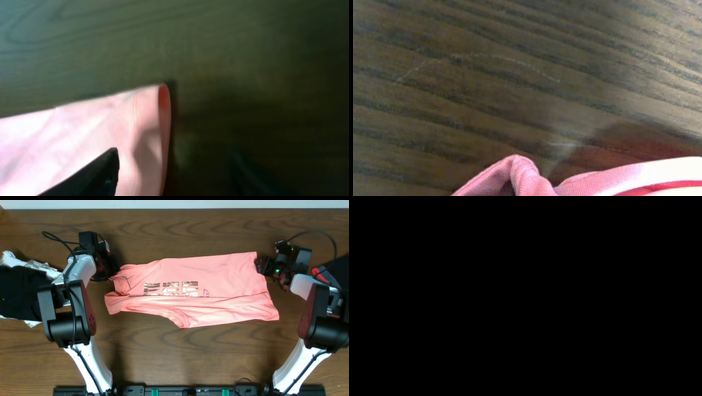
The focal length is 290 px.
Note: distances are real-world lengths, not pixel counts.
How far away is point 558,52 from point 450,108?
0.129 ft

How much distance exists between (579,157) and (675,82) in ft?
0.152

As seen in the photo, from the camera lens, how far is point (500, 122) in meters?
0.095

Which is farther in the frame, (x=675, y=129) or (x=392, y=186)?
(x=675, y=129)

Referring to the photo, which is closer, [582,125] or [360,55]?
[360,55]

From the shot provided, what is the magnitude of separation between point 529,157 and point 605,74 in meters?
0.039

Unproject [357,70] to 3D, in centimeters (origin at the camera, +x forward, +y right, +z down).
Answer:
(8.1, -4.8, -0.8)

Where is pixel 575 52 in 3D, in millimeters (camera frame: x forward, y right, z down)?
(98, 16, -15)

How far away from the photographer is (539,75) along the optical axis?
9.6 cm

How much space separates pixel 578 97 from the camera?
101 mm

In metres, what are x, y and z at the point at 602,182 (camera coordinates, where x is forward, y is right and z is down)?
(0.106, 0.027, 0.030)

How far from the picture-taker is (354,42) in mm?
80

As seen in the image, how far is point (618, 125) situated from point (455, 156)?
0.058 metres

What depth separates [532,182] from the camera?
0.285 ft

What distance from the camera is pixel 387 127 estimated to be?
0.283 feet

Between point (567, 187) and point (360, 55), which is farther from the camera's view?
point (567, 187)

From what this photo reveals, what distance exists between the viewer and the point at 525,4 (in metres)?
0.091

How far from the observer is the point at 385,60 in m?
0.083

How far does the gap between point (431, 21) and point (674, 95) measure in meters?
0.091

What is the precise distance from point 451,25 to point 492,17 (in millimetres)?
13

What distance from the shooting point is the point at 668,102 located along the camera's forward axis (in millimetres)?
112
